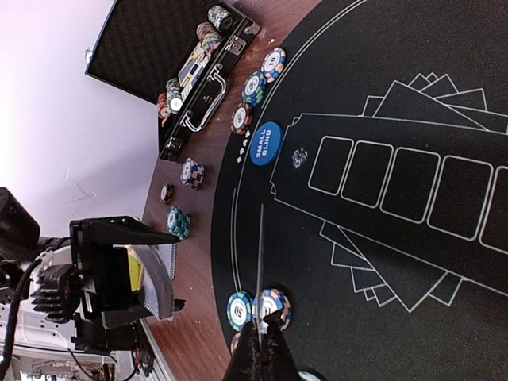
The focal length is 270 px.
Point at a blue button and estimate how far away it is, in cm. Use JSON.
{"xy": [267, 140], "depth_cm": 27.7}
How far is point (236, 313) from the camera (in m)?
0.251
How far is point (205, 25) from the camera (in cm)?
46.7
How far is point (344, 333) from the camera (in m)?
0.165
